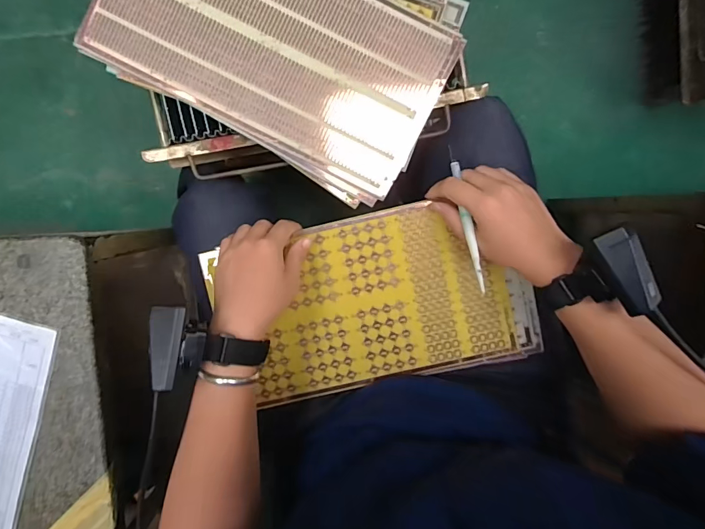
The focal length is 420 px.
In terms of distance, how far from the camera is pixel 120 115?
902mm

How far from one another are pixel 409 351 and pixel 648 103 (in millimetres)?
870

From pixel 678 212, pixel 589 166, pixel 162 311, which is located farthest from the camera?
pixel 589 166

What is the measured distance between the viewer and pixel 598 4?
0.920 meters

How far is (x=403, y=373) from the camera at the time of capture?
469mm

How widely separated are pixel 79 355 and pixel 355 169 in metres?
0.373

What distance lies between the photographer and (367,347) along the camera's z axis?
46.9cm

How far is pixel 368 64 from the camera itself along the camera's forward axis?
465 millimetres

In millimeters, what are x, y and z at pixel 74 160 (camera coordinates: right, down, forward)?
(-630, -236, 915)

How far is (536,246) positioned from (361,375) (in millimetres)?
228

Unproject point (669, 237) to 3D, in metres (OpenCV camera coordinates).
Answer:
(0.497, -0.043, 0.672)

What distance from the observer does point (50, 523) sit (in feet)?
1.562

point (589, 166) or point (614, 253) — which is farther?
point (589, 166)

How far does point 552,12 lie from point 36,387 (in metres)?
1.145

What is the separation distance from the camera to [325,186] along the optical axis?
486 mm

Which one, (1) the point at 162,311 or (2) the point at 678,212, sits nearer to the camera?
(1) the point at 162,311

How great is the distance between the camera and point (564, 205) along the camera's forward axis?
88.8 centimetres

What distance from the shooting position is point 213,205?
1.552ft

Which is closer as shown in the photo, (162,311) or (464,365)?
(162,311)

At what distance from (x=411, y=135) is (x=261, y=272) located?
23.5 cm

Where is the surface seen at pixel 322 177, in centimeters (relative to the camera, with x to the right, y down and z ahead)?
(-3.5, -10.1, 48.1)

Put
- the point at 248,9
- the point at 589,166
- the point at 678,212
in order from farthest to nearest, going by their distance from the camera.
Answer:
the point at 589,166 > the point at 678,212 > the point at 248,9

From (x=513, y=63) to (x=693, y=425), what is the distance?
2.719 ft
